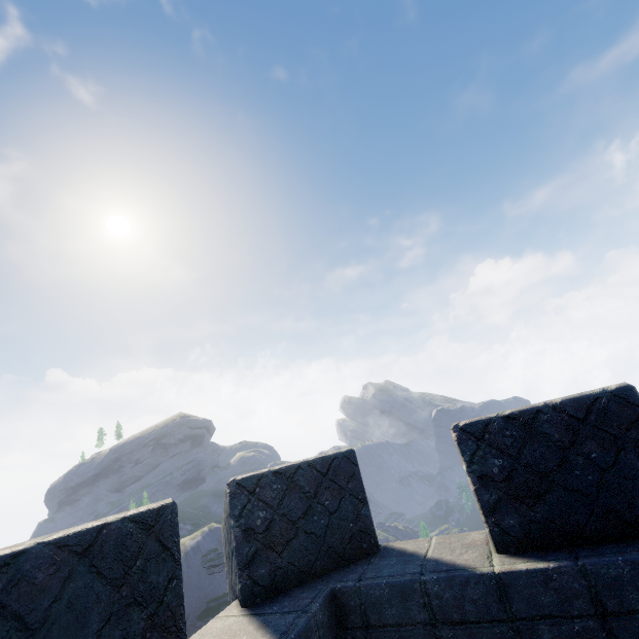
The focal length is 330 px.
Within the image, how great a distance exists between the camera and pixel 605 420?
2.48 m

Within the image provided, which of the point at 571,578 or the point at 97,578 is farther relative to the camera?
the point at 571,578

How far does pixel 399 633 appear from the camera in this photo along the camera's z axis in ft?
7.95

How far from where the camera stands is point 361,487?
11.2 ft

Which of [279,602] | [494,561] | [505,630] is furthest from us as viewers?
[279,602]

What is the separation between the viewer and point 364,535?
10.6 feet

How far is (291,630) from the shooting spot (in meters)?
2.18

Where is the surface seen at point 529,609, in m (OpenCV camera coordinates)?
(1.39, 1.93, 2.18)

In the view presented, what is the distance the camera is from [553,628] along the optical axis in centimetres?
211

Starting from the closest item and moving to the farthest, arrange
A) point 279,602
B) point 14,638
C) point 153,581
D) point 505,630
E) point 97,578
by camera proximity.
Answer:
point 14,638
point 97,578
point 153,581
point 505,630
point 279,602

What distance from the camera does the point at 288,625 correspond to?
2.25m

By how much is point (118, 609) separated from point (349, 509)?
2.22 meters

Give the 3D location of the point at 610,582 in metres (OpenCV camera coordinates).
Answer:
(1.82, 1.66, 2.06)

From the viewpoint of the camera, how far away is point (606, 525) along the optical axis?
2.33 metres

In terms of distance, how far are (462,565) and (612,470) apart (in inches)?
51.2

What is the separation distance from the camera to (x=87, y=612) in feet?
4.62

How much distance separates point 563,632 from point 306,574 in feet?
6.19

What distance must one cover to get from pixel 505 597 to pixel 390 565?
3.00 feet

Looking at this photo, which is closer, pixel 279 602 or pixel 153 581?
pixel 153 581

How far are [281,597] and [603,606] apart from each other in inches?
88.8

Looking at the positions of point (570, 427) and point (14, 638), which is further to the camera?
point (570, 427)

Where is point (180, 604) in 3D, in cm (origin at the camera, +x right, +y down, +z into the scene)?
(-76, 157, 179)

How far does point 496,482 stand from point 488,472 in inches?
3.3
